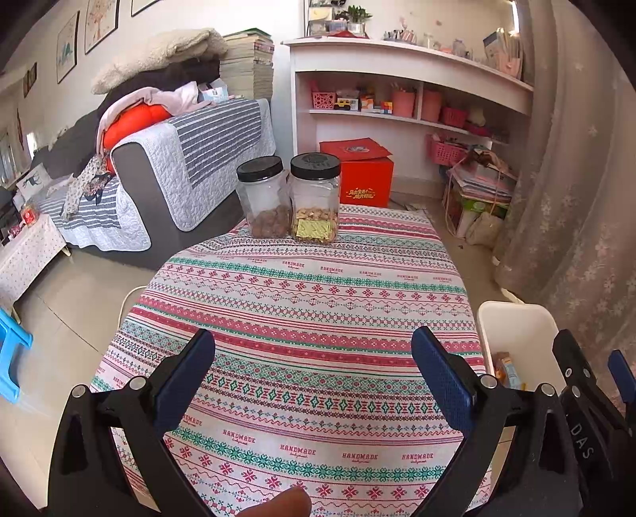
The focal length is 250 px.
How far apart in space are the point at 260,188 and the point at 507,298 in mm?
881

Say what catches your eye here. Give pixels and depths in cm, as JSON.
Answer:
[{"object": "red box", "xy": [366, 175], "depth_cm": 87.3}, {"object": "sofa", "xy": [167, 167], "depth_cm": 49.8}, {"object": "patterned tablecloth", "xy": [310, 286], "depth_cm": 41.2}]

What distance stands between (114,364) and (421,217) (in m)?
0.726

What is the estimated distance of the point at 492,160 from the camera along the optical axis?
70.8 centimetres

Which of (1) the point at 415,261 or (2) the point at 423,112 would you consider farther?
(2) the point at 423,112

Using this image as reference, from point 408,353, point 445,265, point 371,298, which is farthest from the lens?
point 445,265

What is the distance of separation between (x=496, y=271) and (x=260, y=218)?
0.823 metres

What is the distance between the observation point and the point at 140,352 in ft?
0.979

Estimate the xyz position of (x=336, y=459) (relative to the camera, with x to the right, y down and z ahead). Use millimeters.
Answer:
(26, 220, 207)

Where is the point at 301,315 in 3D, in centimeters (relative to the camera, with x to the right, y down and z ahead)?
(-1.9, 8.0, 36.8)

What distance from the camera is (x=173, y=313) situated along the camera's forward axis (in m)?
0.362

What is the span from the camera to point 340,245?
48.8cm

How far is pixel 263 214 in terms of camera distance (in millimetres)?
472

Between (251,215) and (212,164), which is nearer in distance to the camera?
(251,215)

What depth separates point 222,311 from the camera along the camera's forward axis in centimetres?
37.1

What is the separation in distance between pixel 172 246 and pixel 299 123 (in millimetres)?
625

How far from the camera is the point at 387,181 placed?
89.4cm

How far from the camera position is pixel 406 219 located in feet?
1.838
